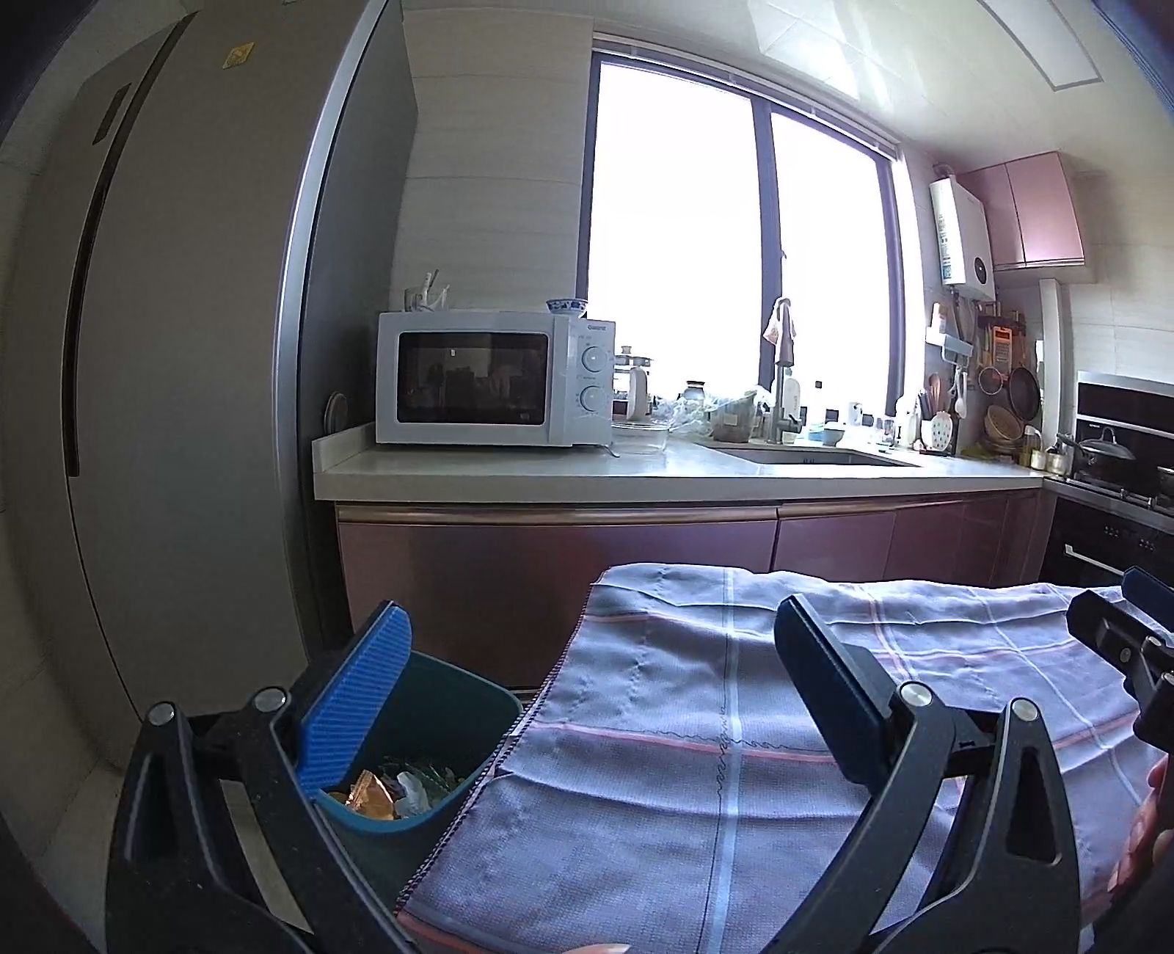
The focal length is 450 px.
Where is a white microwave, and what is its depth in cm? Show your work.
Location: (511, 379)
Endpoints: (493, 444), (496, 311)
Size in pixels = √((496 − 493)² + (444 − 311)²) = 133 px
Real size ≈ 24.1 cm
Depth = focal length × real size ÷ size in pixels = 450 × 24.1 ÷ 133 = 81.5 cm
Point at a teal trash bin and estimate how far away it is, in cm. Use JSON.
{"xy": [446, 713], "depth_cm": 37.7}
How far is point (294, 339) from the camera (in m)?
0.493
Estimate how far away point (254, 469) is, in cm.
45.8
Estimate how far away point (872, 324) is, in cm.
155.7
